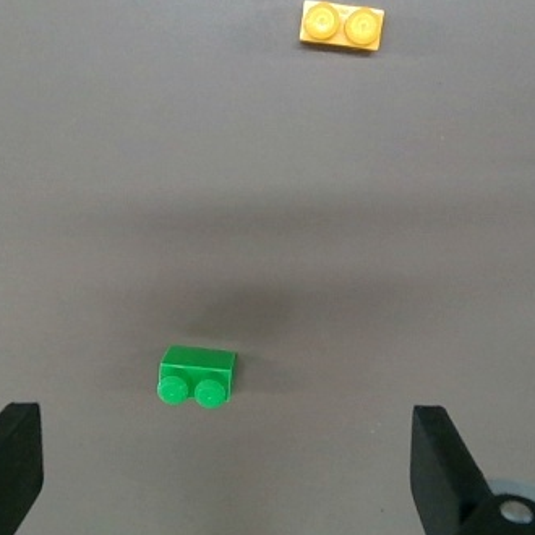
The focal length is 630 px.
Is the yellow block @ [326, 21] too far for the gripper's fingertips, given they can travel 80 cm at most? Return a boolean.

false

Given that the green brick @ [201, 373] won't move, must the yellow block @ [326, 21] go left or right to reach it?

left

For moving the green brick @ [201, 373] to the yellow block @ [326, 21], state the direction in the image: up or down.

up

